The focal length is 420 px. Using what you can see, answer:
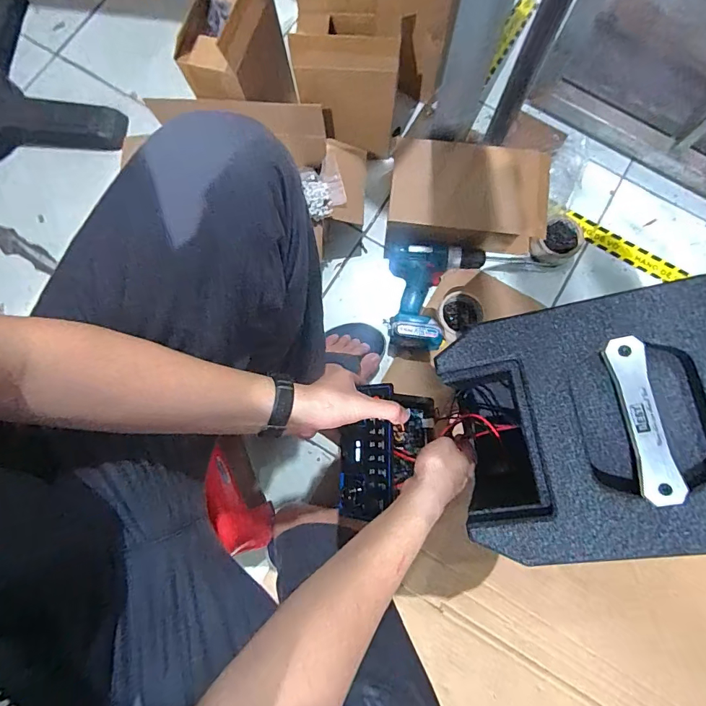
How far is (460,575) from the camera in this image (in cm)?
73.0

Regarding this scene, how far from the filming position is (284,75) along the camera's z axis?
2.140ft

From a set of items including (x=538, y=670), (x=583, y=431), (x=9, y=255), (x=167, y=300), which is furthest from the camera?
(x=9, y=255)

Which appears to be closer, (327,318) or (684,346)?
(684,346)

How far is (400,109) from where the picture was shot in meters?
0.833

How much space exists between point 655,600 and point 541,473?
1.787 ft

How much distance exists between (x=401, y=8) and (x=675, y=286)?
0.672 metres

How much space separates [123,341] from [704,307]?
0.516 meters

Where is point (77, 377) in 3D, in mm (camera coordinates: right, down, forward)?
(-204, 17, 322)

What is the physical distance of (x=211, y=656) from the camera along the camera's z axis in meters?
0.384

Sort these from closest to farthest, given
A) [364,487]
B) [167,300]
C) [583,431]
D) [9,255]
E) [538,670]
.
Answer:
[167,300] < [583,431] < [364,487] < [538,670] < [9,255]

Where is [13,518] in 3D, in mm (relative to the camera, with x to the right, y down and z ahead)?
(-216, 105, 282)

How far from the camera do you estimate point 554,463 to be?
0.413 metres

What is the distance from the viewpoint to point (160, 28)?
3.064ft

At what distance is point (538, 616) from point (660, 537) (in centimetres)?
44.9

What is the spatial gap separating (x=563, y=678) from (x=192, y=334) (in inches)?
31.80

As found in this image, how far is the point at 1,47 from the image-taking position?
0.949m

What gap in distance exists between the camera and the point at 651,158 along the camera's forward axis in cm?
79.0

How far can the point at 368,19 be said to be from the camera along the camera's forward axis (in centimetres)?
65.1

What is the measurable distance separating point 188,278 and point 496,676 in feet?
2.597

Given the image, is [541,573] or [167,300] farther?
[541,573]

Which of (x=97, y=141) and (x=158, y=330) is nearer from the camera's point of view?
(x=158, y=330)

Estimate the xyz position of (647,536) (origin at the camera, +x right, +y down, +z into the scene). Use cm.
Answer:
(26.8, 16.6, 37.2)
